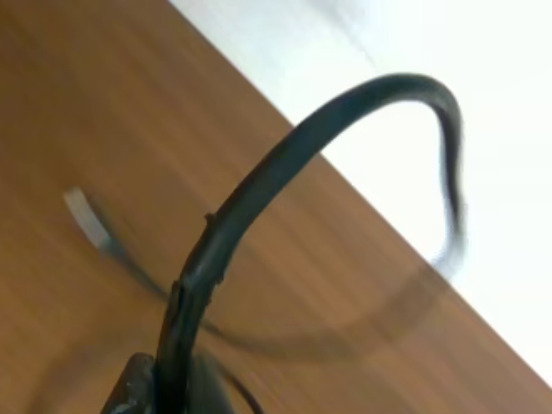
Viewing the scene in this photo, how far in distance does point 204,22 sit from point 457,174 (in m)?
0.284

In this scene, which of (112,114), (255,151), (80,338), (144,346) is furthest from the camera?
(255,151)

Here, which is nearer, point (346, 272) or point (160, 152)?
point (160, 152)

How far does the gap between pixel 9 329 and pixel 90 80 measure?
230mm

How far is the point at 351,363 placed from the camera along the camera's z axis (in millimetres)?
510

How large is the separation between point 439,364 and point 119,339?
1.075ft

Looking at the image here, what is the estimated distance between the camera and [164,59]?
523mm

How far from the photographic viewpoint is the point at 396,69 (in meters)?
0.486

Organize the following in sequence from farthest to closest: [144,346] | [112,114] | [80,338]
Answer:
[112,114]
[144,346]
[80,338]

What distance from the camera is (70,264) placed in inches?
15.65

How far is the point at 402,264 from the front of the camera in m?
0.594

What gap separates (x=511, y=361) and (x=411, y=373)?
0.146 m

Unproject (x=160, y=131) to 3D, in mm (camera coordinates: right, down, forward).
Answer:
(-107, -70, 490)

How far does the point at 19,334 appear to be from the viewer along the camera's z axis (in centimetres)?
35.8

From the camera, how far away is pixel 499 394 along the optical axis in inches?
23.59

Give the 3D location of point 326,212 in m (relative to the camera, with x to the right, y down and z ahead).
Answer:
(0.047, 0.005, 0.563)

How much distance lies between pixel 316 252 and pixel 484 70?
0.212 meters

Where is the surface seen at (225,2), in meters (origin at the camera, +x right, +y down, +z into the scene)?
(-0.049, -0.199, 0.520)

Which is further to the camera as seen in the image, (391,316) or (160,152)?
(391,316)

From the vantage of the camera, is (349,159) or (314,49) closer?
(314,49)

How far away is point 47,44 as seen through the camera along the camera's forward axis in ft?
1.498

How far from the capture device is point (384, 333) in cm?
54.7

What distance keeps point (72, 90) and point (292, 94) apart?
0.714 ft
